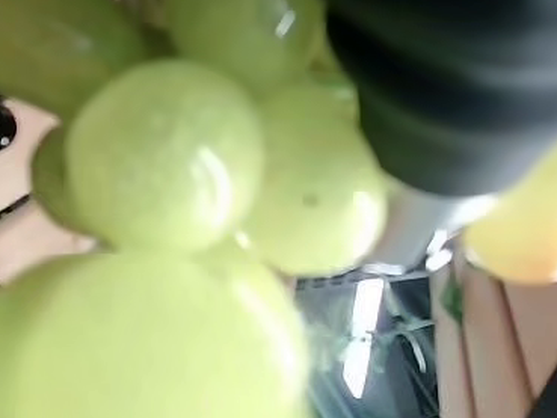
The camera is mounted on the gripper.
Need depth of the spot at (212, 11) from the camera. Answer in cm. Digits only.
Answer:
6.9
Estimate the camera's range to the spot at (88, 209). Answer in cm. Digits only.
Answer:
6.6
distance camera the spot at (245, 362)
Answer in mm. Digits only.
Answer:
73
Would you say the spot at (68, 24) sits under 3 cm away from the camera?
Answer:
no
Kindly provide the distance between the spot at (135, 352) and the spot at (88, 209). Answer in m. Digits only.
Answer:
0.022
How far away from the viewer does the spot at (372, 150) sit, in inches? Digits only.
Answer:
2.9
